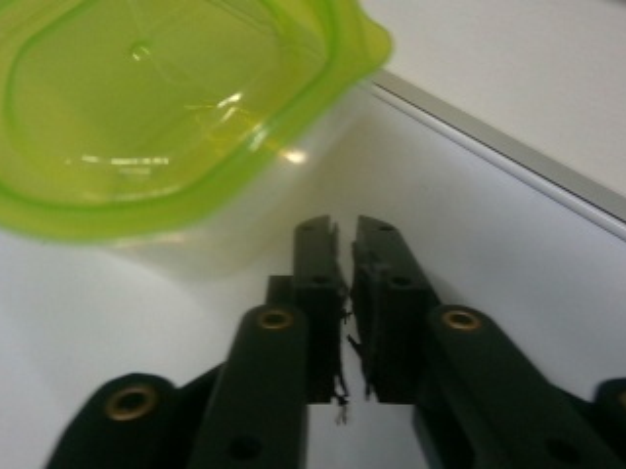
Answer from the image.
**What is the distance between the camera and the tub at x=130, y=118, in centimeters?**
Close to 16 cm.

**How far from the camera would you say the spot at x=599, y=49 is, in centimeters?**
It's 15 cm away.

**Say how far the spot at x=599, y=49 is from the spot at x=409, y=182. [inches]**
That's roughly 3 in.

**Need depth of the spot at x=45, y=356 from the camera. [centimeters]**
Looks like 13 cm.

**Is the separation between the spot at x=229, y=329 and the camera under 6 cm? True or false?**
False

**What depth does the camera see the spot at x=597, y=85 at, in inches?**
Around 6 in.

